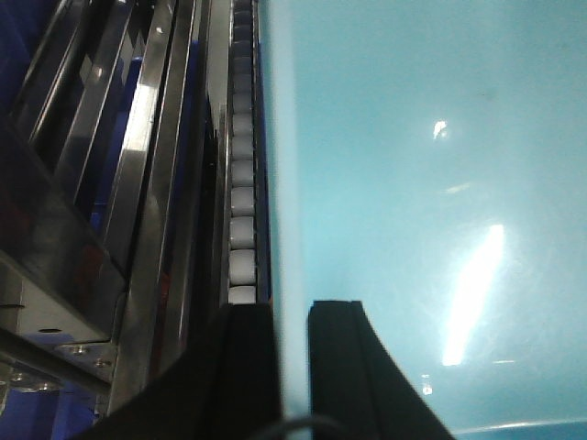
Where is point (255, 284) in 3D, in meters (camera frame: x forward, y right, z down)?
(0.413, -0.025, 0.077)

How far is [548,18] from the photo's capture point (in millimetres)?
193

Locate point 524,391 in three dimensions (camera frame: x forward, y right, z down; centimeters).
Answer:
(19.7, 10.3, 8.2)

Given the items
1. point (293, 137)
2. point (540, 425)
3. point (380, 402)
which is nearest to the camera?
point (380, 402)

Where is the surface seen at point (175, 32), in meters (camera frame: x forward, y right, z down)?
(0.552, -0.129, -0.202)

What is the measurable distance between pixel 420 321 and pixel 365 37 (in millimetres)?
133

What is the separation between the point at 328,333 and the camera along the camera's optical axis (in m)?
0.09

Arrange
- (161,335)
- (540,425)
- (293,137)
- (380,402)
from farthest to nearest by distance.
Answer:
1. (161,335)
2. (540,425)
3. (293,137)
4. (380,402)

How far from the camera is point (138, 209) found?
40.0 centimetres

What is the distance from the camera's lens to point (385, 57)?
0.21 metres

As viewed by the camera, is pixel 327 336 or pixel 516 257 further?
pixel 516 257

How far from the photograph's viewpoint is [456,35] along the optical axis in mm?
204

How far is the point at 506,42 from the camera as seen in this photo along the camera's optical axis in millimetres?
201

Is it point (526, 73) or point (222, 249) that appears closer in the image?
point (526, 73)

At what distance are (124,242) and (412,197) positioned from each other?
25.9 cm

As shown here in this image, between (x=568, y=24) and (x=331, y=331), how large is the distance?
0.579ft

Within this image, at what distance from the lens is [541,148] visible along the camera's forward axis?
7.91 inches

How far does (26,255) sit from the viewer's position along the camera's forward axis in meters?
0.22

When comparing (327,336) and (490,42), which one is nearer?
(327,336)

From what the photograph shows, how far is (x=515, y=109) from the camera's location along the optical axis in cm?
20.3

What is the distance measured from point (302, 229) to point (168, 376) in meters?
0.16

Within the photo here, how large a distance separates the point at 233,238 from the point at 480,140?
0.27 m

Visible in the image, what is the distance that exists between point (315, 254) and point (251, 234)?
0.21m
